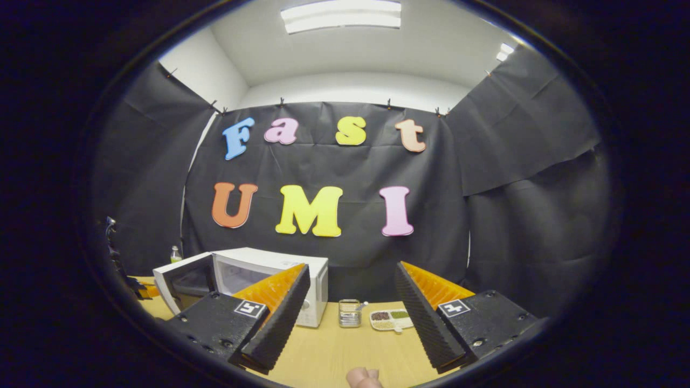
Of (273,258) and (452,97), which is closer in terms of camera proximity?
(273,258)

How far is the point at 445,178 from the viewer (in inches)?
38.29

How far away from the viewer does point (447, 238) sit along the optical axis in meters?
0.874

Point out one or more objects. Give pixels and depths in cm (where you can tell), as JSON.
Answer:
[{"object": "white microwave oven", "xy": [268, 270], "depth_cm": 44.7}, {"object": "small wire basket", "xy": [349, 313]}]

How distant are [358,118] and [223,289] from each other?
4.336ft

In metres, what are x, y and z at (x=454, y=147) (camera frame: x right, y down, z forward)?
(0.766, -0.407, 1.020)

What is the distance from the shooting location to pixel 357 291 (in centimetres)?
83.0

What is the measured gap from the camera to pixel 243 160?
38.84 inches

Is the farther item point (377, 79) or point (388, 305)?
point (377, 79)

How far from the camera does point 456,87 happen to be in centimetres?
136.2

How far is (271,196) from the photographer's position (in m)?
0.946

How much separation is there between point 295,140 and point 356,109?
509 millimetres

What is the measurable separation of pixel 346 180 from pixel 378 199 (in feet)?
0.727

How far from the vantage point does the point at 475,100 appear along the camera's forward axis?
2.301 ft

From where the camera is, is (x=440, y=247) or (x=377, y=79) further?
(x=377, y=79)

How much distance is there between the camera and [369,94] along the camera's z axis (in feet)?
4.643

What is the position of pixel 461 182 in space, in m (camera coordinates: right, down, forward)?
(0.747, -0.111, 0.955)

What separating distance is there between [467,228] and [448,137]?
2.415 feet
